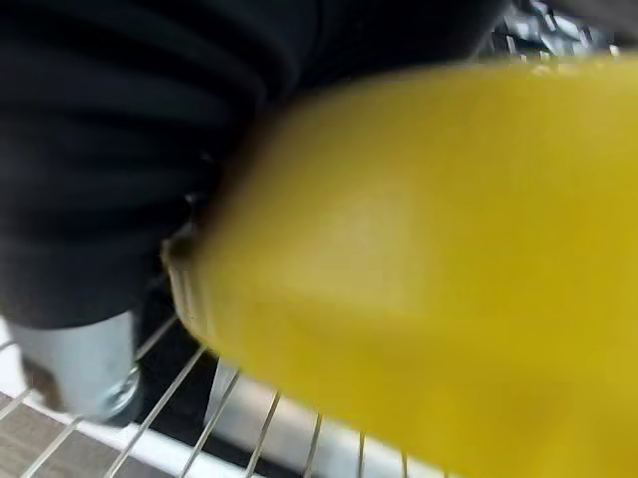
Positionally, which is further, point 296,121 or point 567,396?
point 296,121

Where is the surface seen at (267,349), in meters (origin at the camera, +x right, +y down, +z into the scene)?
(-0.010, 0.025, 0.083)

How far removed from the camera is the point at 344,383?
3.09 inches

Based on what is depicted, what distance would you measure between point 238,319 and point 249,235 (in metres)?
0.02

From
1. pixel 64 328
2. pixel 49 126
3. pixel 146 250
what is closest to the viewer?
pixel 49 126

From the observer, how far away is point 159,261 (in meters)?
0.07

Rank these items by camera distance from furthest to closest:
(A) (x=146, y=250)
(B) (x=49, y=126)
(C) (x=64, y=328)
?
(C) (x=64, y=328), (A) (x=146, y=250), (B) (x=49, y=126)

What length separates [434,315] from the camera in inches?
2.39

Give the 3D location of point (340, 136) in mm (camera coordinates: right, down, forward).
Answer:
(8, -26, 68)

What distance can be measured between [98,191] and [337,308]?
50mm

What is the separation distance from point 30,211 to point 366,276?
63mm

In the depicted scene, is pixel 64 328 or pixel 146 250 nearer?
pixel 146 250

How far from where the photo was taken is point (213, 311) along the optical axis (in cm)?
8.0

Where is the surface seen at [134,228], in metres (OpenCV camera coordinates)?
(-0.034, -0.005, 0.062)

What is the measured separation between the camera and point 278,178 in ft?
0.26

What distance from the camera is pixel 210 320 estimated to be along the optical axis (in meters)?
0.08

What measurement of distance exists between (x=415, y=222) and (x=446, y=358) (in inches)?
1.07

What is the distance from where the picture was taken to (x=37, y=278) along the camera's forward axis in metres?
0.07

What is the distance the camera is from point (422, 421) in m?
0.07

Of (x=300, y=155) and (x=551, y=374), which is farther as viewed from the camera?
(x=300, y=155)

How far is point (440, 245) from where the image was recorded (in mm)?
61

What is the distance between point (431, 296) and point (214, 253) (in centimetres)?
4.9

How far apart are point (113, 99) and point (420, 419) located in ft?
0.26
